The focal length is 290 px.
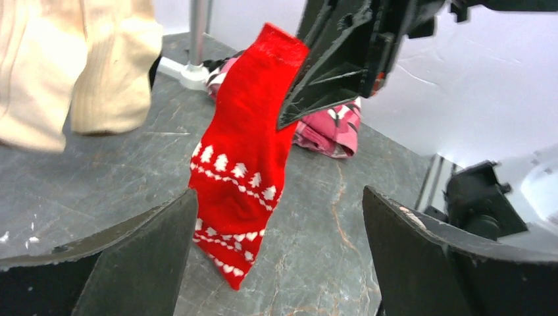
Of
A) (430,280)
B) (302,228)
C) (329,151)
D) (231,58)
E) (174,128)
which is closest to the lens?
(430,280)

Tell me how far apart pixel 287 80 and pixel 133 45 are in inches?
7.30

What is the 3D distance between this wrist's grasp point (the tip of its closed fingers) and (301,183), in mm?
311

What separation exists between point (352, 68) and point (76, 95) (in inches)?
10.11

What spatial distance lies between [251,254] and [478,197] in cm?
25.9

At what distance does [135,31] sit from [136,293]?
26.6 centimetres

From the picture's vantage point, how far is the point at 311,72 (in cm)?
18.8

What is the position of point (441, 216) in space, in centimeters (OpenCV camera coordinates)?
(25.5, 9.4, 45.8)

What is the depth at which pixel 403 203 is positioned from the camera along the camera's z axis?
491mm

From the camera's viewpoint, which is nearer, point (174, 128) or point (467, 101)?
point (174, 128)

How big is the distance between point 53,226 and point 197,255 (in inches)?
6.06

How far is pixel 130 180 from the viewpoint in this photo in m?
0.371

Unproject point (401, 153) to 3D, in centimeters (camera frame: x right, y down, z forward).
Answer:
(25.5, -1.3, 61.5)

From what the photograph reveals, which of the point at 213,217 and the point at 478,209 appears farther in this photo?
the point at 478,209

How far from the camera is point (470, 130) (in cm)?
59.8

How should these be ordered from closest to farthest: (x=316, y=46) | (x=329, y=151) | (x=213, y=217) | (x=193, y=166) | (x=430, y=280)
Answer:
(x=430, y=280)
(x=316, y=46)
(x=193, y=166)
(x=213, y=217)
(x=329, y=151)

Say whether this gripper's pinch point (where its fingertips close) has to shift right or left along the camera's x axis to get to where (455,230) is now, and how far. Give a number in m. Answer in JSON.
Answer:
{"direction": "right", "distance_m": 0.056}

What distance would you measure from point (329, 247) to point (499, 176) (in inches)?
8.55

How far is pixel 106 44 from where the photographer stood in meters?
0.253

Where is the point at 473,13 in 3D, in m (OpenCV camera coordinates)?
(0.345, -0.264, 0.512)

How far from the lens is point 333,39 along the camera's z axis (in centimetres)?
18.3

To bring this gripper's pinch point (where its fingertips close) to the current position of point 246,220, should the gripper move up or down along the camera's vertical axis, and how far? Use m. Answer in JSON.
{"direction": "down", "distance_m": 0.030}

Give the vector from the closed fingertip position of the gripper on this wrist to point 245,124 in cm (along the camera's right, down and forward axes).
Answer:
(-2.4, -4.2, 4.2)

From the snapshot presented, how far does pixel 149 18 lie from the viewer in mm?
283

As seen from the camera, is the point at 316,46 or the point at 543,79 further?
the point at 543,79

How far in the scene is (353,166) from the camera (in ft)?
1.739

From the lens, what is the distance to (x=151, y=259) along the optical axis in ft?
0.312
